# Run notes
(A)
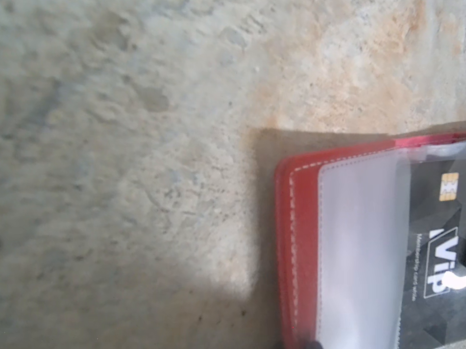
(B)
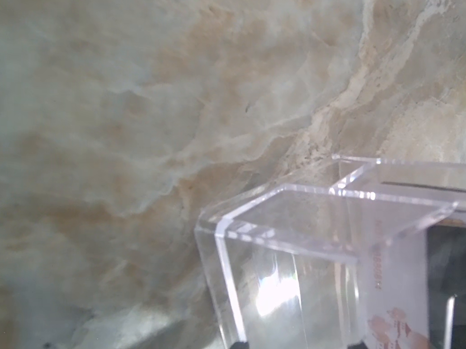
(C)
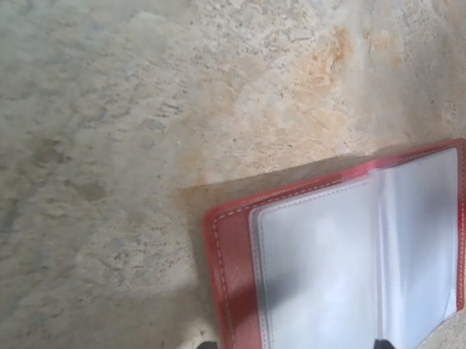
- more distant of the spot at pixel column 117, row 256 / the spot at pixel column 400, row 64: spot at pixel column 400, row 64
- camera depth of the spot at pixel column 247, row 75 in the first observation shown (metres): 0.075
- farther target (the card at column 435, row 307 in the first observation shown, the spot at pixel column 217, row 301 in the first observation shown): card at column 435, row 307 in the first observation shown
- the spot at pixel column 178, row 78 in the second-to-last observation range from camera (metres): 0.085
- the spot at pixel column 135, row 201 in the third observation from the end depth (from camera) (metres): 0.068
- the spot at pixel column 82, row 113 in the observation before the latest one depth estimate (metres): 0.077
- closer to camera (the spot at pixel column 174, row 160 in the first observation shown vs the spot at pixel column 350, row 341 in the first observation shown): spot at pixel column 174, row 160 in the first observation shown
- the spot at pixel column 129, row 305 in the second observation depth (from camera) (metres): 0.088
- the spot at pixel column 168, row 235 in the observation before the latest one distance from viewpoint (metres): 0.090
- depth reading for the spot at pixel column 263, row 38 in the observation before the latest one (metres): 0.094
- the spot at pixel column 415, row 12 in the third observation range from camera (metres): 0.131
